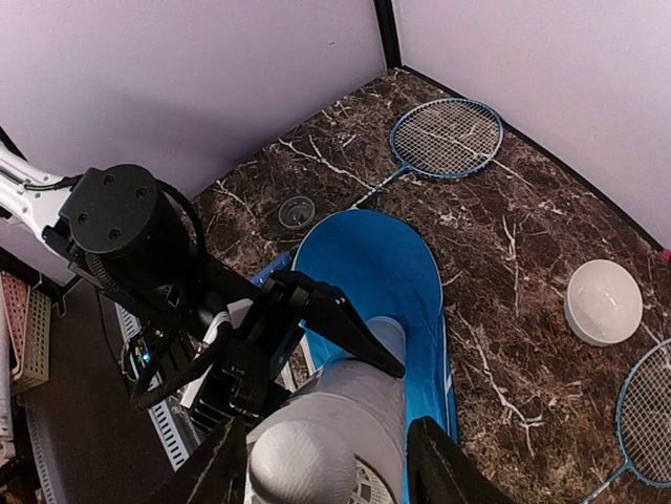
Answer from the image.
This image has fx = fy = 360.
the spot at [525, 109] vs the spot at [130, 260] depth delta - 40.5cm
depth to the spot at [164, 151] - 67.6cm
less depth (the spot at [549, 428] vs the spot at [348, 58]) - the spot at [549, 428]
